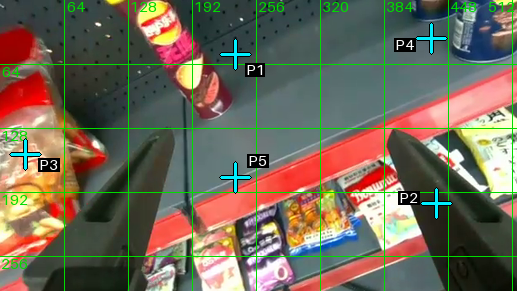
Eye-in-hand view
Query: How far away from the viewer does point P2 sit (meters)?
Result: Looks like 0.091 metres.
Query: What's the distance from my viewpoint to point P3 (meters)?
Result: It's about 0.413 metres away.
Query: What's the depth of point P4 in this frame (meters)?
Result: 0.369 metres.
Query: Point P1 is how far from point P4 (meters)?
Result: About 0.324 metres, straight-line.
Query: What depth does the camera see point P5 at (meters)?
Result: Estimated at 0.340 metres.
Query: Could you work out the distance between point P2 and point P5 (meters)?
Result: Roughly 0.264 metres in a straight line.
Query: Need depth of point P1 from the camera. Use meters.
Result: The depth is 0.537 metres.
